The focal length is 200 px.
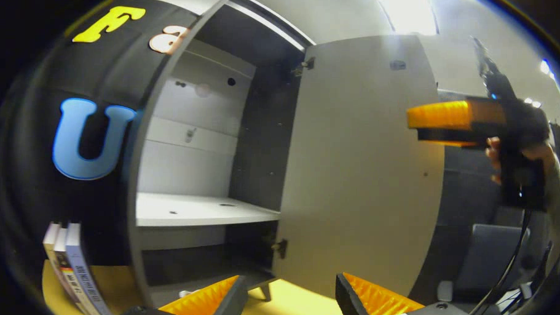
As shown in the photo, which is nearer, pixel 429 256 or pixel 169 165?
pixel 169 165

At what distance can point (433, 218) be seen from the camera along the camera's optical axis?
0.251 metres

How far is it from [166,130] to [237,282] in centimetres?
55.3

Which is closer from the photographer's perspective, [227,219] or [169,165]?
[227,219]

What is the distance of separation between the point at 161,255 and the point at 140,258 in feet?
0.923

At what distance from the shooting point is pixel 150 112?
242 mm

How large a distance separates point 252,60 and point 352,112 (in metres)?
0.515

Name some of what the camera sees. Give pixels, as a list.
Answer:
- shelf (192, 209)

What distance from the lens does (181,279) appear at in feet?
1.107

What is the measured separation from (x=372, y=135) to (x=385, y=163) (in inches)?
2.88

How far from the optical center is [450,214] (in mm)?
898

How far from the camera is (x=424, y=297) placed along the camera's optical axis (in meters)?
0.763

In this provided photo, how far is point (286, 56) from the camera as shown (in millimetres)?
604

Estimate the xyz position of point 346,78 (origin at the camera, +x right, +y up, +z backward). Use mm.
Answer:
(160, 230, -438)

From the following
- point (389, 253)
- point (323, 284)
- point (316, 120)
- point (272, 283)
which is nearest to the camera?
point (389, 253)

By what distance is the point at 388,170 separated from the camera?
33.0cm

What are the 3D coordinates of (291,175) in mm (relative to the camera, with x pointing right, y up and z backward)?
(29, -51, -486)

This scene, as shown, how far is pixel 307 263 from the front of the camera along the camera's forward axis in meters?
0.398
